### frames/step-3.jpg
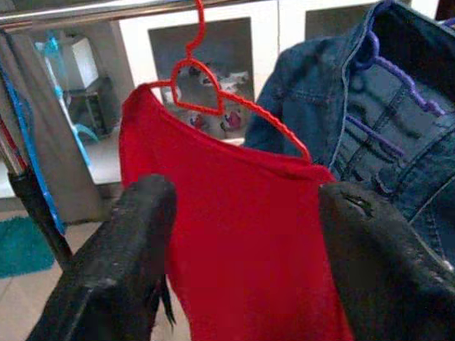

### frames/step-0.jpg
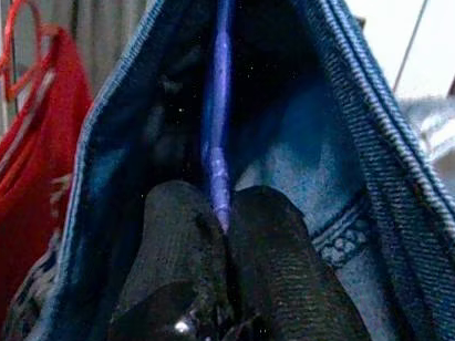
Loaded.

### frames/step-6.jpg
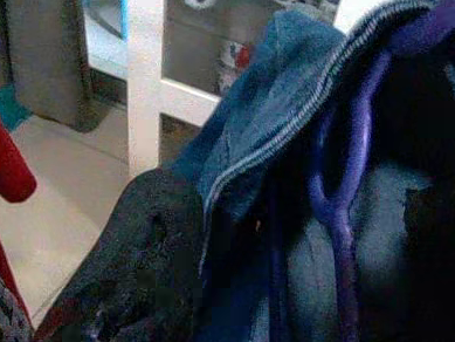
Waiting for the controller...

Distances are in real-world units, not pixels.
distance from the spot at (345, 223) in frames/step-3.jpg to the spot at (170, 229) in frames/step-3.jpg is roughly 45 millimeters
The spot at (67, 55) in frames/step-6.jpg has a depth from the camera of 1144 millimeters.
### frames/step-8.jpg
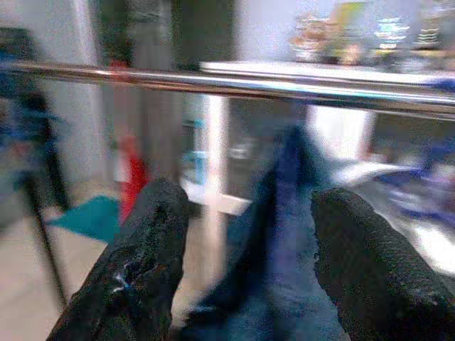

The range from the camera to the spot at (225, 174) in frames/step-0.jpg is 99 millimeters.
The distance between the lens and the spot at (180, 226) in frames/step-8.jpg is 81 millimeters.
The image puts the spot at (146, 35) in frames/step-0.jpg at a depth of 94 millimeters.
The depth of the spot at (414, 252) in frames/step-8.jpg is 65 millimeters.
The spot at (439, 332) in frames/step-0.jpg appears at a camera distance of 75 millimeters.
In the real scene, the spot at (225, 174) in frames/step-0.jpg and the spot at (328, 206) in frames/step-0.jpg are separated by 25 millimeters, point to point.
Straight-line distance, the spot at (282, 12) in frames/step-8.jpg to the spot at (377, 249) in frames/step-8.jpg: 1032 millimeters.
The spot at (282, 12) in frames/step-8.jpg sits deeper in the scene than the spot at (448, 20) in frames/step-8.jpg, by 181 millimeters.
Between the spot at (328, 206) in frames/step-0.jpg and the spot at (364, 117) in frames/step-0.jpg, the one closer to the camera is the spot at (364, 117) in frames/step-0.jpg.
